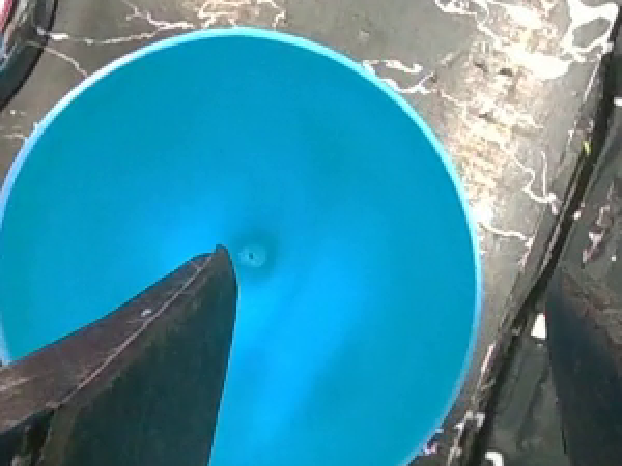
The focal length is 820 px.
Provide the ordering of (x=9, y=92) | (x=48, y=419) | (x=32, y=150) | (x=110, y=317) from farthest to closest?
(x=9, y=92)
(x=32, y=150)
(x=110, y=317)
(x=48, y=419)

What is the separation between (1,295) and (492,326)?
208mm

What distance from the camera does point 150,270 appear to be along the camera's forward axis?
0.674ft

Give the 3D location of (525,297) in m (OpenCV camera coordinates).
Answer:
(0.083, 0.025, 0.309)

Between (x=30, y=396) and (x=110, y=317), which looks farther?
(x=110, y=317)

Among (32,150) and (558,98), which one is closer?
(32,150)

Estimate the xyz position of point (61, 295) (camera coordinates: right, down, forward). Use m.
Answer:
(-0.048, 0.012, 0.164)

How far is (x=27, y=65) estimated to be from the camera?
0.297 meters

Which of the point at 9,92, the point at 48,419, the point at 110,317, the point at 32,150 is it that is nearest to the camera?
the point at 48,419

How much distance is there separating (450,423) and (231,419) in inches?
6.14

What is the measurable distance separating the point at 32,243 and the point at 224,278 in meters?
0.035

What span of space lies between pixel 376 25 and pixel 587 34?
84 millimetres

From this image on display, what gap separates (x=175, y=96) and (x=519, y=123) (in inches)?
7.24

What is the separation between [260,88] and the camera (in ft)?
0.518

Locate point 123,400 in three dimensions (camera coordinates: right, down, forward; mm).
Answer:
(-21, 19, 96)

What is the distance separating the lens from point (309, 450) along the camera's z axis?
0.512ft

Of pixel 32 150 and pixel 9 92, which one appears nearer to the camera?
pixel 32 150

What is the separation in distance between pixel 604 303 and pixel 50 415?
7.5 centimetres

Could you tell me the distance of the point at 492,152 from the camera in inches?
12.03

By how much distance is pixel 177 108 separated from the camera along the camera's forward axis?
0.161 m

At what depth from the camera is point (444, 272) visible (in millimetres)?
151

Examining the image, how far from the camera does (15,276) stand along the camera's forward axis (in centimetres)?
14.5

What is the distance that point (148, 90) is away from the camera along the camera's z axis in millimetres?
151
